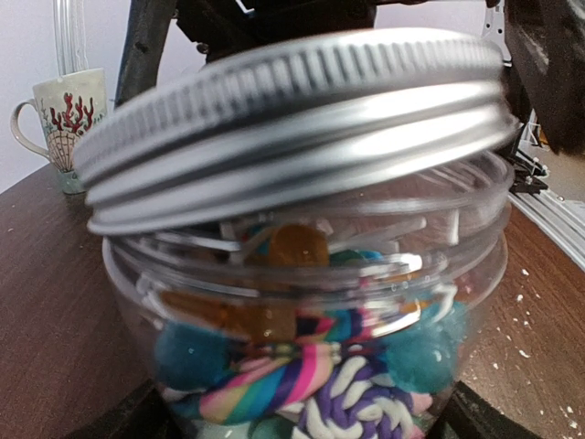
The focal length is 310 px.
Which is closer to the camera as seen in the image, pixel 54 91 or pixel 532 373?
pixel 532 373

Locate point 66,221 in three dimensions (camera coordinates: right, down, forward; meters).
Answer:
(-0.230, -0.007, 0.243)

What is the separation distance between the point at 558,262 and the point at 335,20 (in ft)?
0.781

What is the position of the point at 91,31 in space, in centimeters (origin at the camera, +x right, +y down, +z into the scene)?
(-44.3, -41.9, 45.8)

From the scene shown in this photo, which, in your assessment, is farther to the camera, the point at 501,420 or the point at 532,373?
the point at 532,373

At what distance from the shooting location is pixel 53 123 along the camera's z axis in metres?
0.250

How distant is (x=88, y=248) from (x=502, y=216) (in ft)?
1.172

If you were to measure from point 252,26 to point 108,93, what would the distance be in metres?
0.618

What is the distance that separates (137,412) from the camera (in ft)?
0.199

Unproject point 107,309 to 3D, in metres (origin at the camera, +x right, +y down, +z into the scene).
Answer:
(-0.112, 0.047, 0.151)

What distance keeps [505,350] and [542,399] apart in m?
0.034

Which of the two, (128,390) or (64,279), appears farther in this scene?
(64,279)

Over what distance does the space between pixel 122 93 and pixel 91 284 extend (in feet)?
0.505

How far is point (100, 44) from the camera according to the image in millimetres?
475

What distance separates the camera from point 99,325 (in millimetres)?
141

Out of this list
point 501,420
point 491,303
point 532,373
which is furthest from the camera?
point 491,303

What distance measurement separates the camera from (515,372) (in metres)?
0.114

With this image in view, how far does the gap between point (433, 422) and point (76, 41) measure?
0.794 m

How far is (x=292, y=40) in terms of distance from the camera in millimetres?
110

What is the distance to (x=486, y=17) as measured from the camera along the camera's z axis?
0.909ft

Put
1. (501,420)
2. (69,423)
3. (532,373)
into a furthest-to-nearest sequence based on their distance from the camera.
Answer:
(532,373), (69,423), (501,420)

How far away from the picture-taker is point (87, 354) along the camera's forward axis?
0.404 feet

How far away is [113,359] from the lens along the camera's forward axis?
4.84 inches
